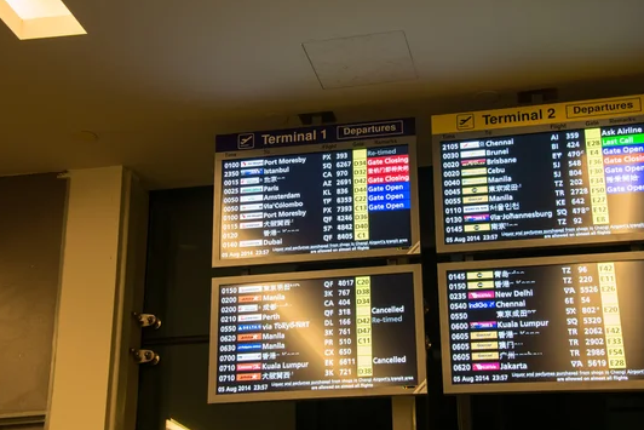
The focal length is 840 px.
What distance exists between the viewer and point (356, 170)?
11.5 ft

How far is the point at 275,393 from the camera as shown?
324 centimetres

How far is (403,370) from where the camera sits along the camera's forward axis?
3.18 m

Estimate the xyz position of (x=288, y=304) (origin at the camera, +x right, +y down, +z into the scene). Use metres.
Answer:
(-0.13, 0.36, 3.36)

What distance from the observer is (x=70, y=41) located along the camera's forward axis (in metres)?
3.16

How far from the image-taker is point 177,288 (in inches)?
166

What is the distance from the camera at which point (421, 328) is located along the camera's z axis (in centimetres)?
322

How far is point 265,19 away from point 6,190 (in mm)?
1884

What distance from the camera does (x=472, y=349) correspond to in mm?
3153

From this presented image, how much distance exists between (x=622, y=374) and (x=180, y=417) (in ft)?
6.69

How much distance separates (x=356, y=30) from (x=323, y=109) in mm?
609

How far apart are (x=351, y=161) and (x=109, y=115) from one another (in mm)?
1096

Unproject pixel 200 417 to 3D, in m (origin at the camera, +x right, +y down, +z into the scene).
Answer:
(-0.58, 0.96, 3.96)

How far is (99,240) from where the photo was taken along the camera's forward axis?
4.00 meters

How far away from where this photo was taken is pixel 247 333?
336cm

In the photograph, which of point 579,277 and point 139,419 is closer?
point 579,277

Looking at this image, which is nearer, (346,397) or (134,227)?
(346,397)

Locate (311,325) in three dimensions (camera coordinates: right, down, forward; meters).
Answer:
(-0.04, 0.44, 3.32)

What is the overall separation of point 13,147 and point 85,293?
77 centimetres

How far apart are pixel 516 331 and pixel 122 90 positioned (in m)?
1.86

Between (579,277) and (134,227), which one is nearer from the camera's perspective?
(579,277)
